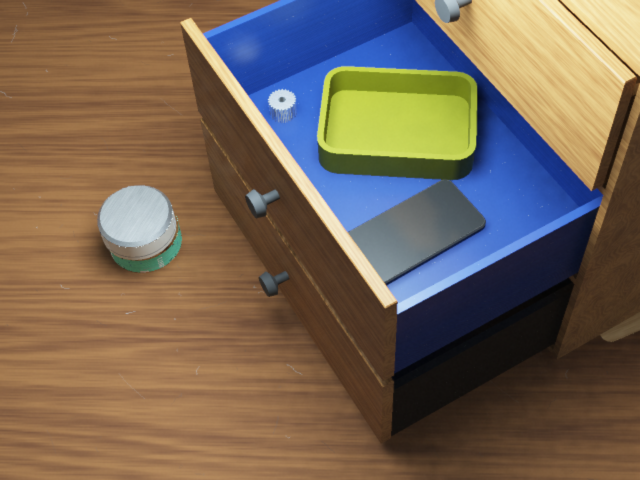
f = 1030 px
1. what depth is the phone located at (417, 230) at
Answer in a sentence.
The phone located at (417, 230) lies at roughly 39.8 in from the camera.
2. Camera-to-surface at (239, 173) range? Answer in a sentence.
The distance from the camera to the surface at (239, 173) is 42.7 in.
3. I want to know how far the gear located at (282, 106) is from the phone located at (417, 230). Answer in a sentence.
distance from the gear located at (282, 106) to the phone located at (417, 230) is roughly 8.1 in
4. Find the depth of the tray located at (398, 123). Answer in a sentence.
The tray located at (398, 123) has a depth from the camera of 43.1 in.
